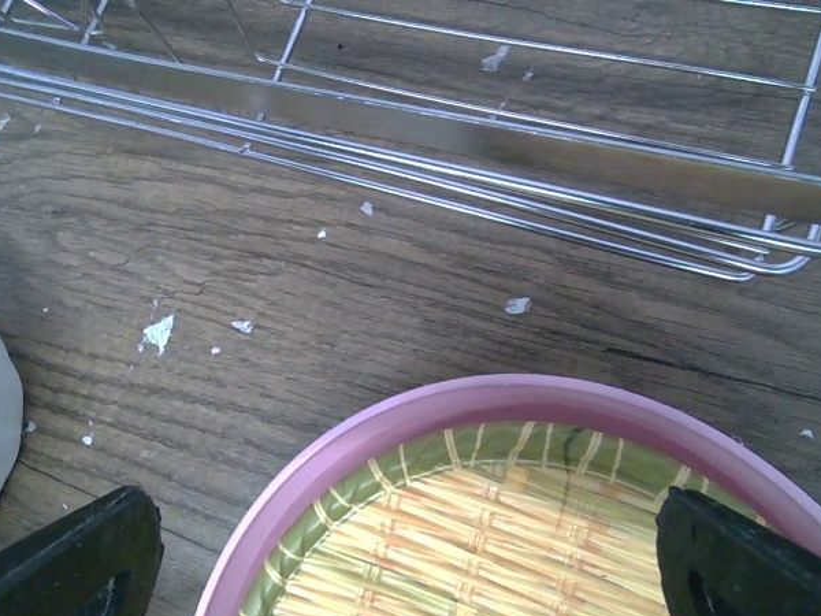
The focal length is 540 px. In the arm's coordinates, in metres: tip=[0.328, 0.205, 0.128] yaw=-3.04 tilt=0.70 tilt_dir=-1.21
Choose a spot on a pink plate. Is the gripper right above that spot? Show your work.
Pink plate: pixel (498, 397)
Where the gripper would land: (456, 495)
Error right in the image ≈ 0.014 m
Error up in the image ≈ 0.028 m
Image right, in the arm's axes = (cos(yaw), sin(yaw)) = (cos(-3.04), sin(-3.04)) = (-0.995, -0.101)
Image up, in the arm's axes = (-sin(yaw), cos(yaw)) = (0.101, -0.995)
Move = error right × image right + error up × image up = 0.014 × (-0.995, -0.101) + 0.028 × (0.101, -0.995) = (-0.011, -0.029) m
New position = tip + move = (0.328, 0.205) + (-0.011, -0.029) = (0.317, 0.176) m
Distance to move = √((-0.011)² + (-0.029)²) = 0.031 m
Lined up (within 0.02 m)? 0.031 ≥ 0.02, so no
